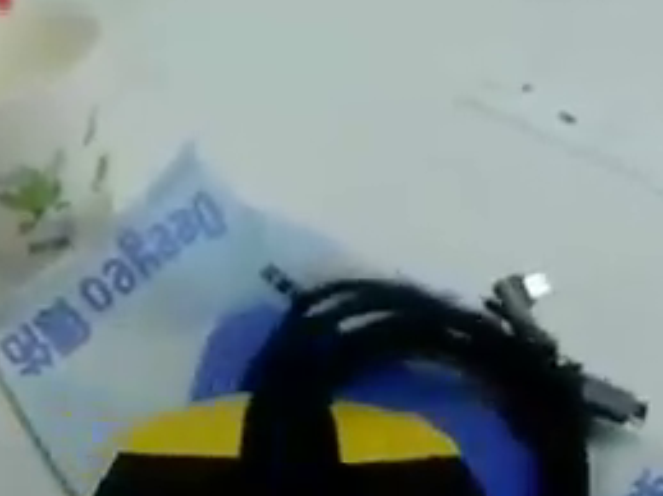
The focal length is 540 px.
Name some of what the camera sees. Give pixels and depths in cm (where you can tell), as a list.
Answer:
- paper cup (16,129): 13.3 cm
- white packet (111,292): 16.3 cm
- black cable (418,343)
- blue disc (456,418): 15.1 cm

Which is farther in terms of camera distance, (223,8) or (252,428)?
(223,8)

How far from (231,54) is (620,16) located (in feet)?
1.180

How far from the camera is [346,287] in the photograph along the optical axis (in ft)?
0.562

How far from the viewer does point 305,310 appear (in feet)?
0.542

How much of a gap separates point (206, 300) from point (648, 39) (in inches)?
16.64

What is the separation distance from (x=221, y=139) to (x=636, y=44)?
347 mm

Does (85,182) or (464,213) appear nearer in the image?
(85,182)

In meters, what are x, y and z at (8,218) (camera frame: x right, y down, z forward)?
(-0.105, -0.007, 0.156)

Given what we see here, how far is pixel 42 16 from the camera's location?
0.531 ft

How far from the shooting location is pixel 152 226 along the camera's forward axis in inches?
6.72

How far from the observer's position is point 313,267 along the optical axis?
0.185 meters

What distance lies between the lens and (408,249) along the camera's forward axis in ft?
0.675

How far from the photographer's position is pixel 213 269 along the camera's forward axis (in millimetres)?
178

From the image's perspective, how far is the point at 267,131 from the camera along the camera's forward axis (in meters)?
0.252

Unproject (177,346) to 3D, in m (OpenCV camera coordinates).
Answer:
(-0.047, 0.032, 0.164)

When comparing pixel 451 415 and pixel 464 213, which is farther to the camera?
pixel 464 213

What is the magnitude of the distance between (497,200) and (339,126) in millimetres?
84
